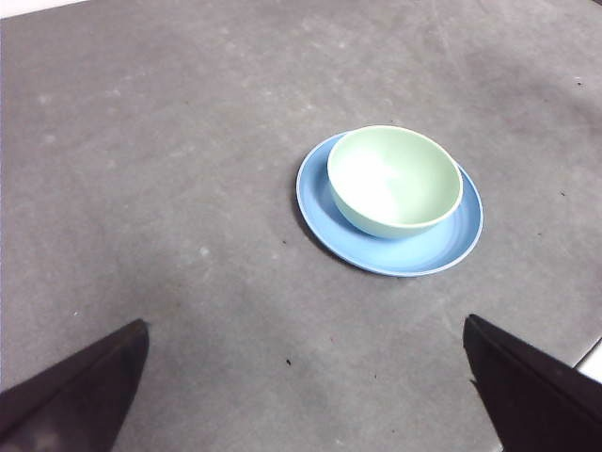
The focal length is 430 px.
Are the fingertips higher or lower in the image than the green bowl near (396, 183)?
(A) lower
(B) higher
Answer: A
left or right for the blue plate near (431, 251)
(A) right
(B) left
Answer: A
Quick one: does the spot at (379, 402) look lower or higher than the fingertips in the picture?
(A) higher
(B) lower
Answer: B
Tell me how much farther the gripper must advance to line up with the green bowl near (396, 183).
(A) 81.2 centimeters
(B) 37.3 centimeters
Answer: B
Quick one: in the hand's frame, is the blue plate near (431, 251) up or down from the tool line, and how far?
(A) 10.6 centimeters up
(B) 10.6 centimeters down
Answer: B
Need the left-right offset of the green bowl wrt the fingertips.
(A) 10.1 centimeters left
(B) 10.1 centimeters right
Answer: B
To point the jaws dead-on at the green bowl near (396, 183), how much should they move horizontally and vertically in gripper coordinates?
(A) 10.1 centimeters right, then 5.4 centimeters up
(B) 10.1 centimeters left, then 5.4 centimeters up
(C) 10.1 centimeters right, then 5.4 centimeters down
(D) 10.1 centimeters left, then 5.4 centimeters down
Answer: C
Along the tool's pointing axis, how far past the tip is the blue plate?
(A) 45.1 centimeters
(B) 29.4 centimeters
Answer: B
